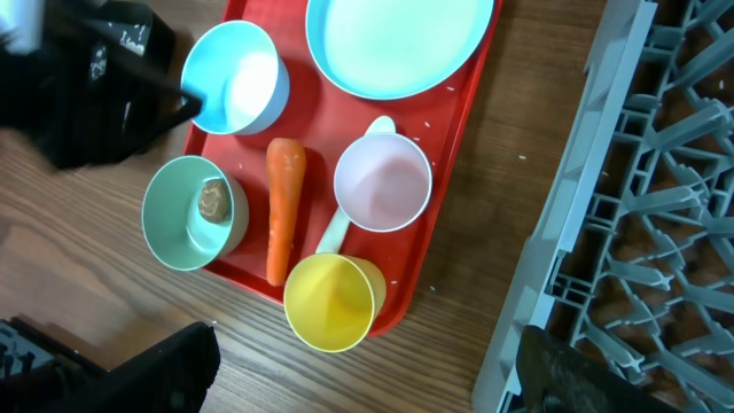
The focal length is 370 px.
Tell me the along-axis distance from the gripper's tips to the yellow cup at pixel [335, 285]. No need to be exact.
9 inches.

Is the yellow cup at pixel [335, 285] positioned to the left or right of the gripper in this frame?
I'm going with left.

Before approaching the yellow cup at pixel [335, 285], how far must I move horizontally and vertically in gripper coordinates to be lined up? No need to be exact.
You'd move 1 inch left and 6 inches down.

